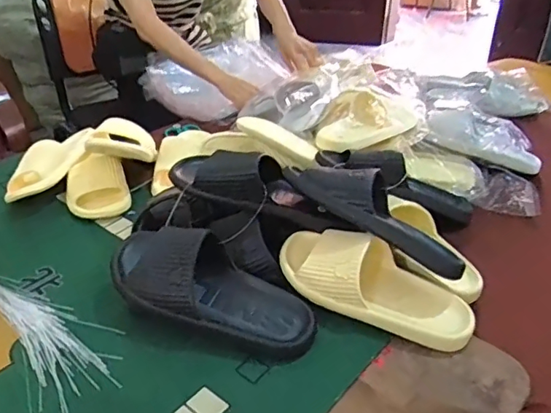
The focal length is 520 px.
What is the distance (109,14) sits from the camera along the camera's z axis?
148.6 cm

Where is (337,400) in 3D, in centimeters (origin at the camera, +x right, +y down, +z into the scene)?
(6.6, 21.0, 55.9)

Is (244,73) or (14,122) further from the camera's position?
(244,73)

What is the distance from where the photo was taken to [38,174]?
89.8 cm

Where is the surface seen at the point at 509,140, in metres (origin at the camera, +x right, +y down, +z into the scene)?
(0.463, -0.132, 1.041)

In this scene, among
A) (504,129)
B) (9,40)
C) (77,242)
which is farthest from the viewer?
(9,40)

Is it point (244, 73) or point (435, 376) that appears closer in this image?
point (435, 376)

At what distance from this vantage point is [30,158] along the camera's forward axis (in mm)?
934

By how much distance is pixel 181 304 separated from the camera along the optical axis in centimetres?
60.9

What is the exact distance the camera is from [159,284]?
0.621 meters

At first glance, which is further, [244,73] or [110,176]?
[244,73]

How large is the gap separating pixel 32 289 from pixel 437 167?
71.2cm

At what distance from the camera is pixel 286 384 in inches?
22.60

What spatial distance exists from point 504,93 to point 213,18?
6.152 ft

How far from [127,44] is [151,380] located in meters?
1.176

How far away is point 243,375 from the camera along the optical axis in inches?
22.94

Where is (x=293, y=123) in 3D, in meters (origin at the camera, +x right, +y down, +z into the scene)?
(0.032, -0.154, 0.955)

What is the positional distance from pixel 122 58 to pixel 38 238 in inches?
31.15

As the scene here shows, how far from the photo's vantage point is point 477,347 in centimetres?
60.5

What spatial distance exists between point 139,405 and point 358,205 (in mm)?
348

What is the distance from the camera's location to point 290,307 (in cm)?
63.0

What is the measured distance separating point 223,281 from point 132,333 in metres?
0.131

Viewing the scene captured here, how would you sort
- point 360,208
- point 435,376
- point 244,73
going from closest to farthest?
1. point 435,376
2. point 360,208
3. point 244,73
